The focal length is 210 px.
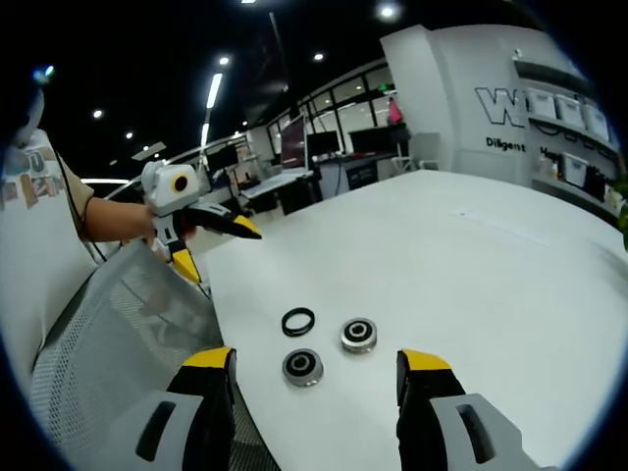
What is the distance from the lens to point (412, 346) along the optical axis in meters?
0.19

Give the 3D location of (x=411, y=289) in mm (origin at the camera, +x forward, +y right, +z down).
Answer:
(272, 136, 60)

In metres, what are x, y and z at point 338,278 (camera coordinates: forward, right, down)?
(0.336, 0.035, 0.049)

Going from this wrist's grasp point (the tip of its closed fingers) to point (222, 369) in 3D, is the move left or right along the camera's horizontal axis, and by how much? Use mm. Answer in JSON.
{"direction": "left", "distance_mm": 48}

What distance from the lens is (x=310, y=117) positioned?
375.4cm

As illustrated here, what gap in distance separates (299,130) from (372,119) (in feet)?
9.40

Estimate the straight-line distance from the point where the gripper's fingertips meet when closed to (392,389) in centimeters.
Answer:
10.5

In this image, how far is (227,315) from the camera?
0.30 metres

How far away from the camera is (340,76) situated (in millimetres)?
2676

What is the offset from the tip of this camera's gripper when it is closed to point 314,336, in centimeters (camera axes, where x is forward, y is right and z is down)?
(11.6, -0.7, 4.7)

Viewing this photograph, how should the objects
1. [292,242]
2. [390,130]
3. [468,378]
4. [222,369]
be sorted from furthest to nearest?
[390,130] → [292,242] → [468,378] → [222,369]

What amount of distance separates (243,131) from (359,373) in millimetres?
5174

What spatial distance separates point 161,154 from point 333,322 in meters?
5.10

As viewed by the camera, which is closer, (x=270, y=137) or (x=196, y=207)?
(x=196, y=207)

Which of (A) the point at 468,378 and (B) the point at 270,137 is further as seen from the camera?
(B) the point at 270,137

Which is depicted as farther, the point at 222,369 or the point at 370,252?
the point at 370,252

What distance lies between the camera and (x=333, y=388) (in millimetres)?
174

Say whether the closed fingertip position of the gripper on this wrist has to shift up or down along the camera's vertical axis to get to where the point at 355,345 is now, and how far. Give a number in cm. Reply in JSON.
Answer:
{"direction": "down", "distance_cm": 4.2}

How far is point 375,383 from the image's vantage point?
0.17 meters

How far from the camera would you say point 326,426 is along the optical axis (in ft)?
0.45

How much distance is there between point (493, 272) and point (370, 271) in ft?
0.71

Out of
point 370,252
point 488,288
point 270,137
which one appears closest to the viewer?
point 488,288

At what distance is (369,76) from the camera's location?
2.39 metres

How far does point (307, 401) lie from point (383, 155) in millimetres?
2366

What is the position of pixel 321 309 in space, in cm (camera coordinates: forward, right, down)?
(28.1, 0.7, 8.5)

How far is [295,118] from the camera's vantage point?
0.74 m

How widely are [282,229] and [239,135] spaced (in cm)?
467.9
